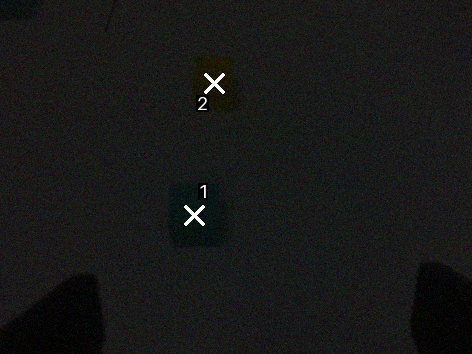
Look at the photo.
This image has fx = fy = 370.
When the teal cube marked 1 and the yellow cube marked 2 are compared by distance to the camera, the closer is the teal cube.
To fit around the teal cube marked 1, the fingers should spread 46 mm.
